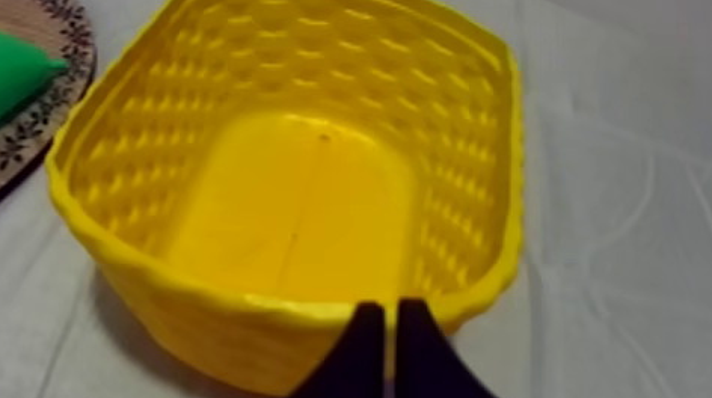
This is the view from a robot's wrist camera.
Camera distance of the spot at pixel x=694, y=116, in millimetres? It's roughly 512 mm from the lens.
What margin of depth does the spot at pixel x=305, y=38 have over the spot at pixel x=67, y=260, in millimetres? Looks like 65 mm.
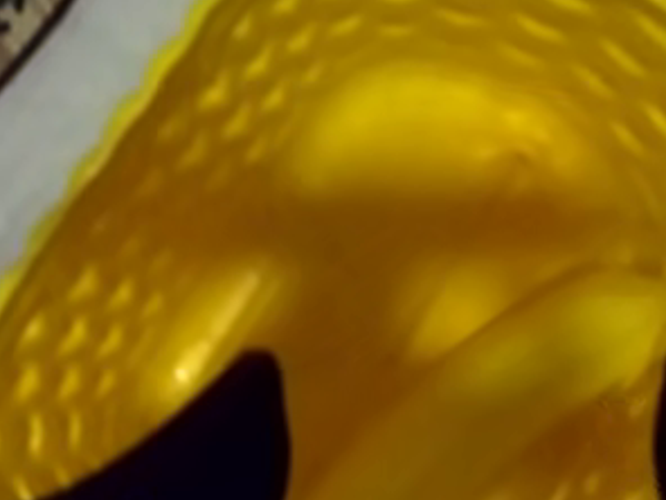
Camera distance of the spot at pixel x=100, y=334, in millimetres? It's roughly 232 mm from the lens.
